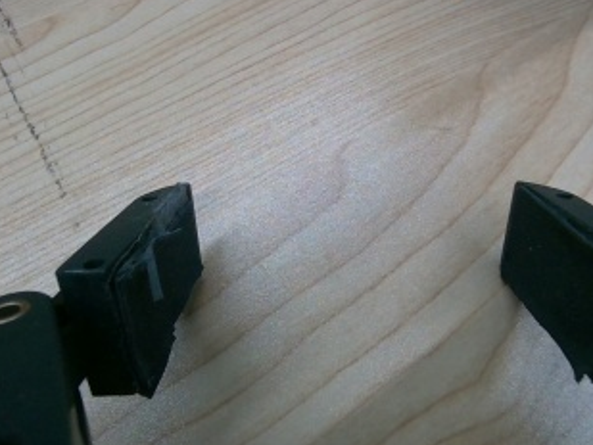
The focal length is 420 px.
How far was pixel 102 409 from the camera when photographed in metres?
0.096

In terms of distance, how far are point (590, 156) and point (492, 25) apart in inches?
2.18

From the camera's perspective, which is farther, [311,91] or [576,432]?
[311,91]

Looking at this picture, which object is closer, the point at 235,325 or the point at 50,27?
the point at 235,325

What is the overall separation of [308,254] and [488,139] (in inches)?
2.51

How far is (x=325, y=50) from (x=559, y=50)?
0.254ft

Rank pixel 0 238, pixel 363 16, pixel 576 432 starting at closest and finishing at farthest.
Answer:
pixel 576 432
pixel 0 238
pixel 363 16

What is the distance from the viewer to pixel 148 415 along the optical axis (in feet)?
0.311

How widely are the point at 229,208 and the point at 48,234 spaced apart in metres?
0.048

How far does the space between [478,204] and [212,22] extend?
105 millimetres

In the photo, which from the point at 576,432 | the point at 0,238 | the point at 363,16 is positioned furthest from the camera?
the point at 363,16

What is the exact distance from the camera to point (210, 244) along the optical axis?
110 mm

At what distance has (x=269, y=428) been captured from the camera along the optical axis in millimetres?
92

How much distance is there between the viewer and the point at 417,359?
0.096 meters

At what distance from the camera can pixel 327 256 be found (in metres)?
0.108

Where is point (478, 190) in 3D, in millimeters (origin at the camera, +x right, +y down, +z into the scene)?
(51, -9, 112)

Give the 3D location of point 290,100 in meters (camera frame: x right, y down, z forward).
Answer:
(-0.002, -0.037, 0.128)

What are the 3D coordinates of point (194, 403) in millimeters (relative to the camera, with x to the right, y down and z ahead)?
(-23, 41, 95)

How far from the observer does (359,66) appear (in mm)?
132

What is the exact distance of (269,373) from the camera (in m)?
0.097

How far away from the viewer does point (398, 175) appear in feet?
0.379

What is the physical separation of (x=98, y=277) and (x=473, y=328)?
0.268ft

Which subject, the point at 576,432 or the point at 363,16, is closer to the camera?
the point at 576,432
